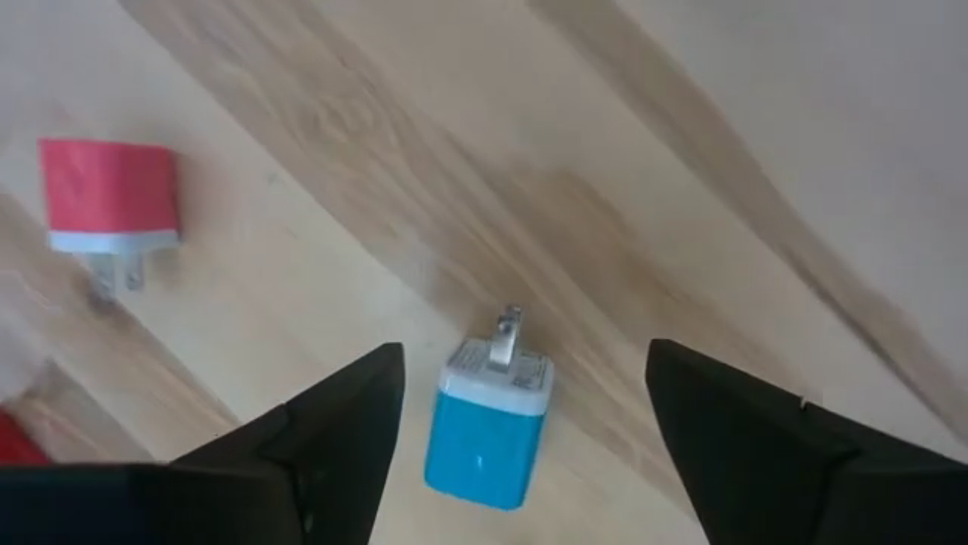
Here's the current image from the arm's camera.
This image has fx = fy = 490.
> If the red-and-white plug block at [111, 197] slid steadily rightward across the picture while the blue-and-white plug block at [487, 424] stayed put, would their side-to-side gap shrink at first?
Yes
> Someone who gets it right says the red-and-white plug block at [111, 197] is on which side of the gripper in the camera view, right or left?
Left
